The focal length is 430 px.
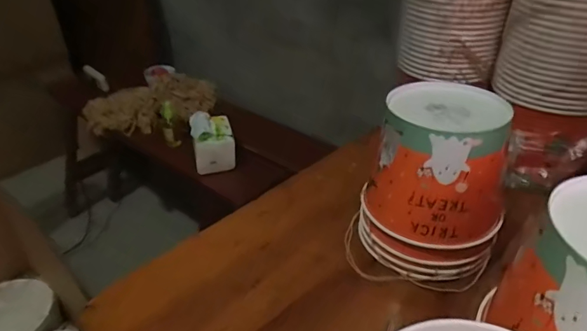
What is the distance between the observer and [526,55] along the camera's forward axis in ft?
1.83

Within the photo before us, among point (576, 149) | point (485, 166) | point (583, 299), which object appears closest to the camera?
point (583, 299)

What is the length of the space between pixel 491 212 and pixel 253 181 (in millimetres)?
743

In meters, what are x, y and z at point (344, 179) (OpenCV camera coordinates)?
(0.079, 0.022, 0.672)

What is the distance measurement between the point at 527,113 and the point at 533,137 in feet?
0.11

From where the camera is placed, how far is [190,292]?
0.49 m

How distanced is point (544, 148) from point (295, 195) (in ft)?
1.15

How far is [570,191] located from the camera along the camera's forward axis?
1.050 ft

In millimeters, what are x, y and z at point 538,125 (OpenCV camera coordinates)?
(330, -54, 584)

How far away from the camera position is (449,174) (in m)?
0.43

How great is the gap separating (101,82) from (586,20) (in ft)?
4.32

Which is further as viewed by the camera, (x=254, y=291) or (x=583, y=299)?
(x=254, y=291)

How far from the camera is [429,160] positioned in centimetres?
43.7

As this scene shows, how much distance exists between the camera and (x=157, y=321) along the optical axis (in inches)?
17.84

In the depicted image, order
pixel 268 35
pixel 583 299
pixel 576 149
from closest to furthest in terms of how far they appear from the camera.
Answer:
pixel 583 299 < pixel 576 149 < pixel 268 35

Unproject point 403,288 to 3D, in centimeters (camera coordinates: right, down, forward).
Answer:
(12.6, 14.0, 49.6)

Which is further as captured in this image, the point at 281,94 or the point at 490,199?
the point at 281,94

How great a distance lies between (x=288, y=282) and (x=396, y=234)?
0.442ft

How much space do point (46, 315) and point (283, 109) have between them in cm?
106.4

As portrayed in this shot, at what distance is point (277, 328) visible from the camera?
0.45 metres

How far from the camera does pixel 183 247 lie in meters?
0.55

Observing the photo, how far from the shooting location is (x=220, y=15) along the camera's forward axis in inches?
56.22

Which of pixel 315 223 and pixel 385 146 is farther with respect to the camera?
pixel 315 223
